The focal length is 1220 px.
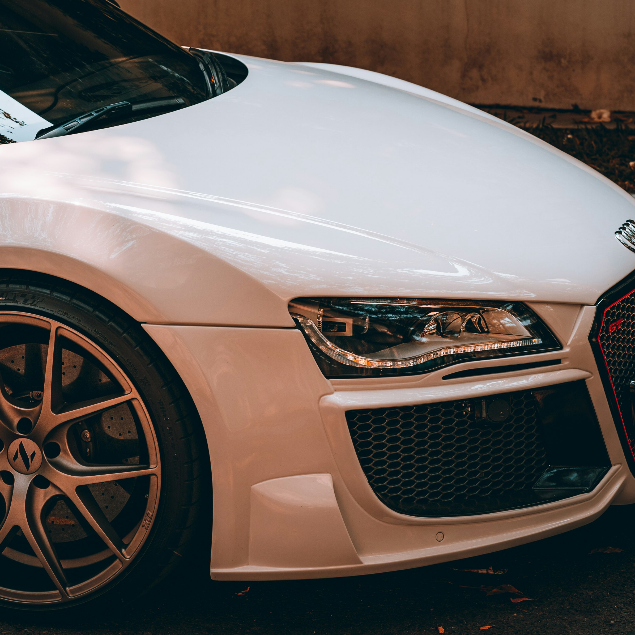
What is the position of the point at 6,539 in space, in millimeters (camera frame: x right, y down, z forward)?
(-709, 507, 2771)

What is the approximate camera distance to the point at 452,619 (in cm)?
285

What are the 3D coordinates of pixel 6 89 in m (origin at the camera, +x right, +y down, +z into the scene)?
(-0.79, -0.58, 3.08)

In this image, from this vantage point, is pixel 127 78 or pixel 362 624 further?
pixel 127 78

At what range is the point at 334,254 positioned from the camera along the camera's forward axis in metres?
2.62

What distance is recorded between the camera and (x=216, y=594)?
297cm

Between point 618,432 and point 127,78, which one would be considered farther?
point 127,78

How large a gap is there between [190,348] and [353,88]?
1501mm

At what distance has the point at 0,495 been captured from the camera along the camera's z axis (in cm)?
285

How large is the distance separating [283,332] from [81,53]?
1.34m

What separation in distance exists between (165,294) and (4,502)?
671 millimetres

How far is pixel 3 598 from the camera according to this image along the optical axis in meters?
2.82

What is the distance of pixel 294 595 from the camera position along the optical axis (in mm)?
2976

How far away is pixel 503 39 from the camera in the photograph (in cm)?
860

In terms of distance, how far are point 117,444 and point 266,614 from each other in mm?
544

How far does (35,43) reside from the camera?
11.0 ft

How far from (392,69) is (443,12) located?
21.5 inches

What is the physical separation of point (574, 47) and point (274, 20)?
219 cm

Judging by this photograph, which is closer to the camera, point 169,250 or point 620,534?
point 169,250

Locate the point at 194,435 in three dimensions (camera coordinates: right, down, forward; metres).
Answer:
(-0.27, 0.26, 2.64)

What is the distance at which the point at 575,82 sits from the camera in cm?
853
